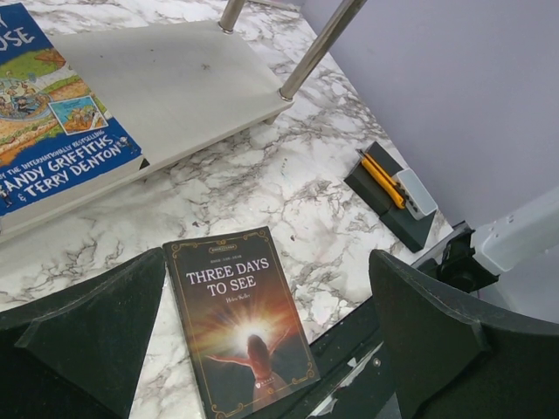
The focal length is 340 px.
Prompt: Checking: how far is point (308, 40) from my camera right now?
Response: about 0.886m

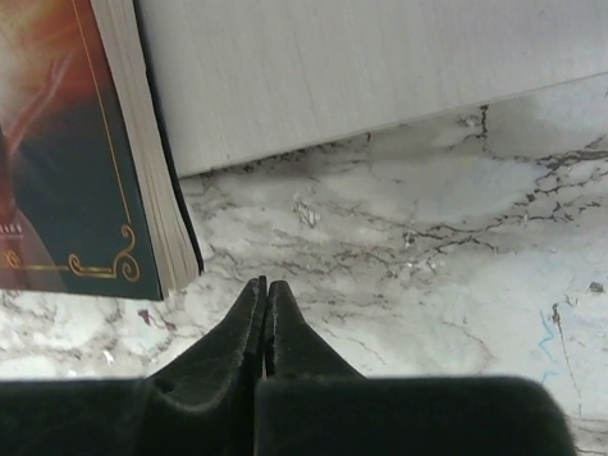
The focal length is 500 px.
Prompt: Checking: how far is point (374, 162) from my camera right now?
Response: about 0.190m

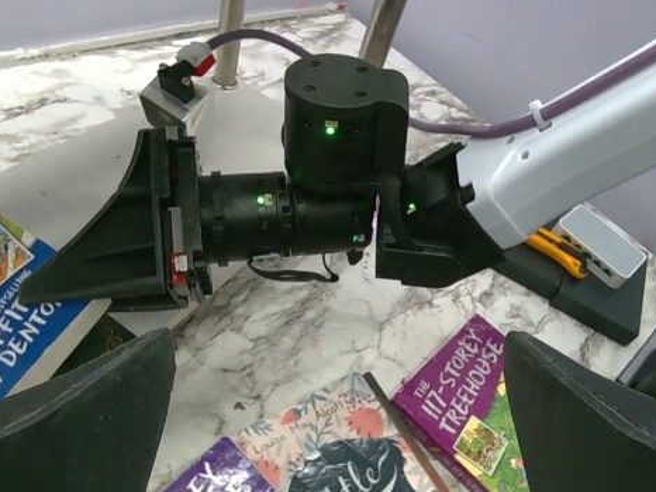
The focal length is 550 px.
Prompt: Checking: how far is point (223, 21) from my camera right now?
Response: about 0.582m

